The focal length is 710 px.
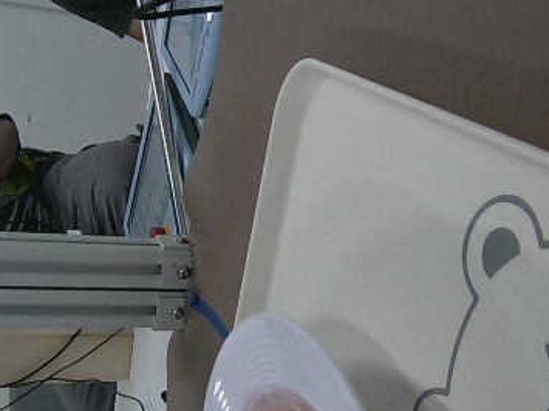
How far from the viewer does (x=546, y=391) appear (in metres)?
0.20

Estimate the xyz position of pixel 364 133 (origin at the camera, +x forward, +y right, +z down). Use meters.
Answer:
(0.299, 0.037, -0.030)

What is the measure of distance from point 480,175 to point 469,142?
0.01 m

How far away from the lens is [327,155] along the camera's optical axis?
32.9 cm

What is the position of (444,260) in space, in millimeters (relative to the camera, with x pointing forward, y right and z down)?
(242, 58, 19)

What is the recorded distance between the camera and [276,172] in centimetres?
37.0

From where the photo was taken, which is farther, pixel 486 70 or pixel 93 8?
pixel 93 8

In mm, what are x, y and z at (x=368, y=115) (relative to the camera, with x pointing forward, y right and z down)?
(296, 39, -37)

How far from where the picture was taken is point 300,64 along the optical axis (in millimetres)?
336

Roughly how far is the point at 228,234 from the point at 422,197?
21.3 centimetres

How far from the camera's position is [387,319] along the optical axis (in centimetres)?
27.2

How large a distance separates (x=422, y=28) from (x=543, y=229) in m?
0.10

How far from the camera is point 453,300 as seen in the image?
9.29 inches

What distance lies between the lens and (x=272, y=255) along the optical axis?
14.98 inches

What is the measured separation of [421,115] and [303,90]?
0.324 feet

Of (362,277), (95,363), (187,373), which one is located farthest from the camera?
(95,363)

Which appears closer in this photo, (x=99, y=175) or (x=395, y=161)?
(x=395, y=161)

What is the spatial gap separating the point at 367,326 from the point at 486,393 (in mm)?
74

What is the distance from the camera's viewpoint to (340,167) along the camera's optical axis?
317 millimetres

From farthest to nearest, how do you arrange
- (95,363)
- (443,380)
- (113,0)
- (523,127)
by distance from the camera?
(113,0), (95,363), (443,380), (523,127)

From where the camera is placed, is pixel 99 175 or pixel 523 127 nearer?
pixel 523 127

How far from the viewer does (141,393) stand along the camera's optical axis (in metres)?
1.11

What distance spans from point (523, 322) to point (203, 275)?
31.3 centimetres
